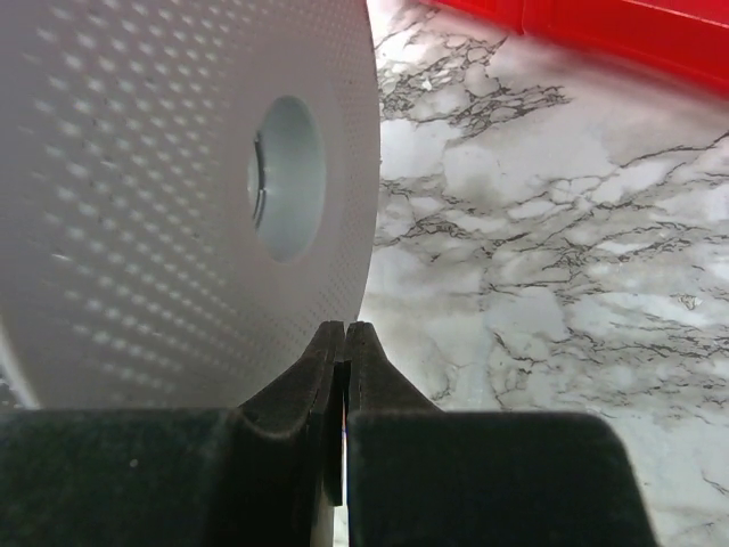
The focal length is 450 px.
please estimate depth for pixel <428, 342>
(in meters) Depth: 0.280 meters.
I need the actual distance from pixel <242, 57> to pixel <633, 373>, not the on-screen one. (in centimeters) Around 21.6 centimeters, point to point.
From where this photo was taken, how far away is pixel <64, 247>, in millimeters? About 71 millimeters from the camera.
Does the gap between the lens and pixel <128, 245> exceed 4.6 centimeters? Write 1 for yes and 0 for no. 1
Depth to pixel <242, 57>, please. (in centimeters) I'd say 10.4 centimeters.
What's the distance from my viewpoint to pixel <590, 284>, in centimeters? Estimated at 22.7 centimeters.
